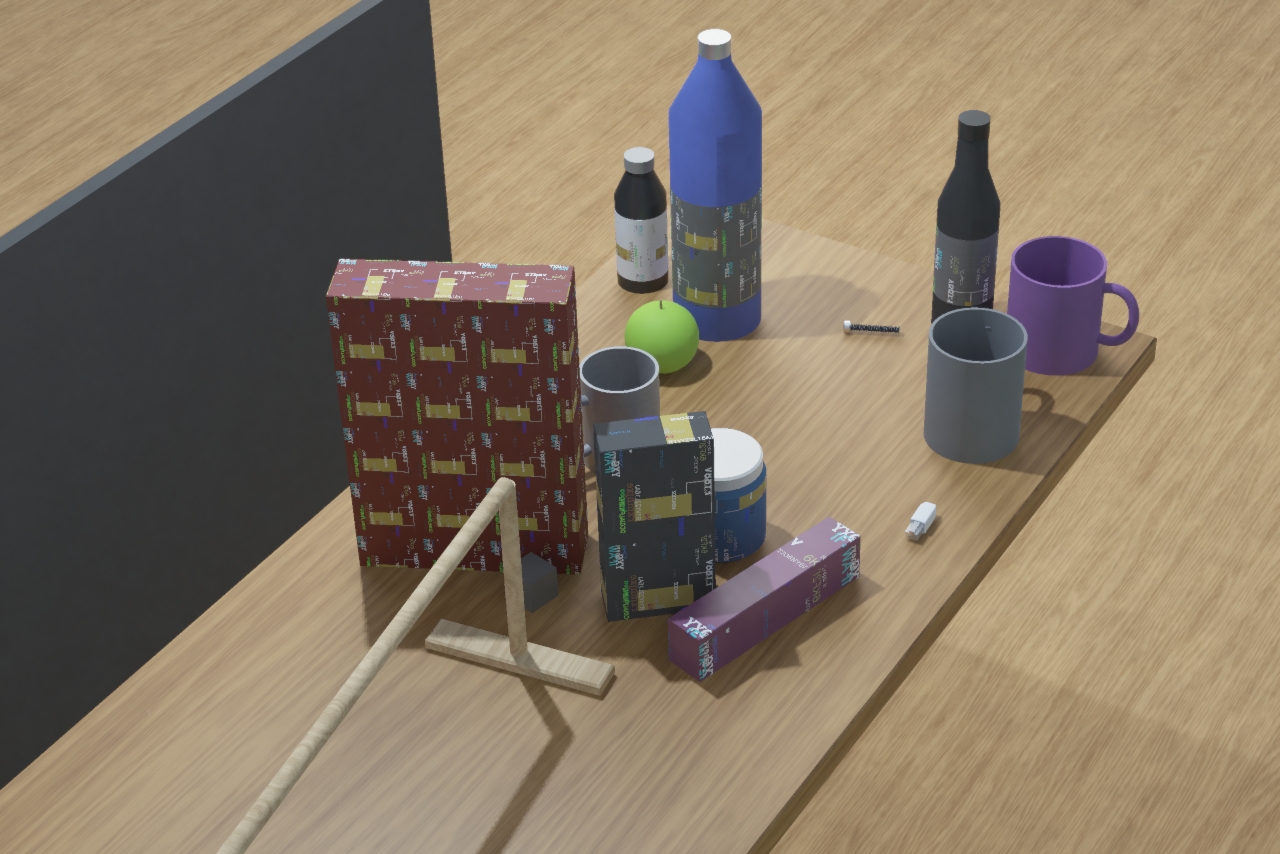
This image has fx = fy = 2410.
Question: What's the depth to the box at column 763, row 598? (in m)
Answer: About 1.99 meters

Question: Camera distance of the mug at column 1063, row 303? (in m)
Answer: About 2.26 meters

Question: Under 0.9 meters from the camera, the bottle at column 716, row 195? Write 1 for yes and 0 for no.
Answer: 0

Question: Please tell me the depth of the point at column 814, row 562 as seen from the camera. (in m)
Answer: About 2.02 meters

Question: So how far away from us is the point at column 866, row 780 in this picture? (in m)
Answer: About 2.99 meters

